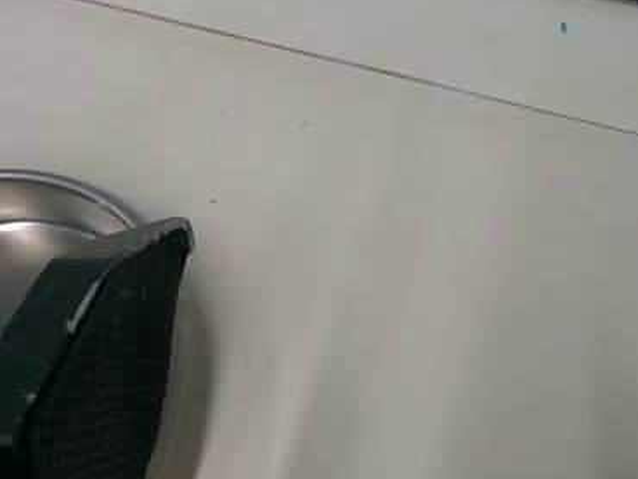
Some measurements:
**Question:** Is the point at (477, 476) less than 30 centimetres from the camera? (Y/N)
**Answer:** Y

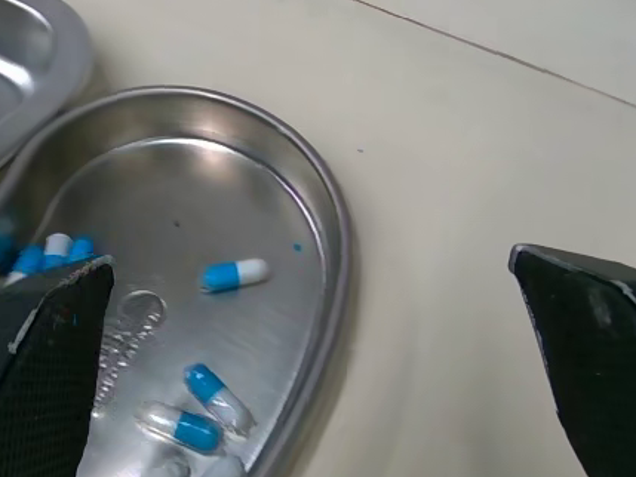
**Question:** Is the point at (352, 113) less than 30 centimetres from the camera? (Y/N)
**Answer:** Y

